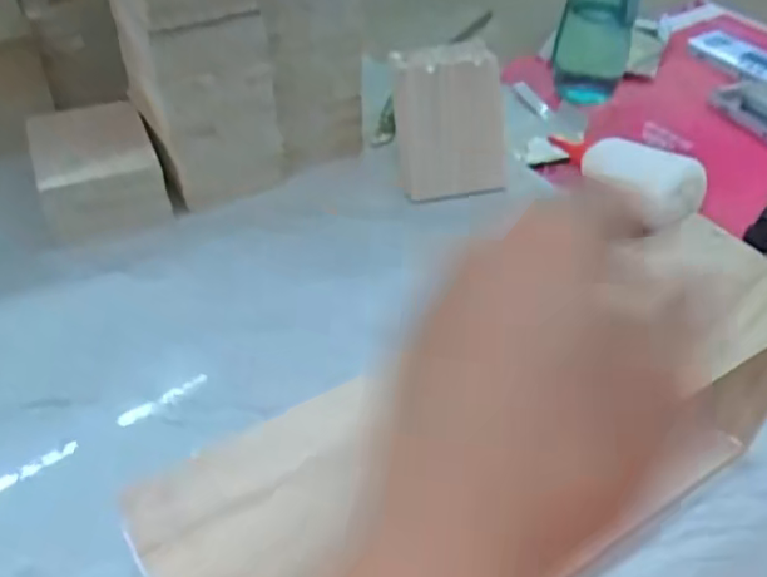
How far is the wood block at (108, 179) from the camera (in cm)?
60.3
